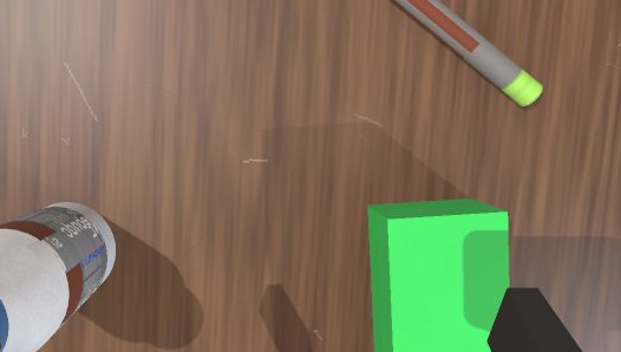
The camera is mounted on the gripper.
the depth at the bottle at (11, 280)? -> 0.154 m
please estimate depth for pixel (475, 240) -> 0.220 m
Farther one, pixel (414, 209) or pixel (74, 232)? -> pixel (414, 209)
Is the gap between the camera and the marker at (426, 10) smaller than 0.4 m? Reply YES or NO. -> YES
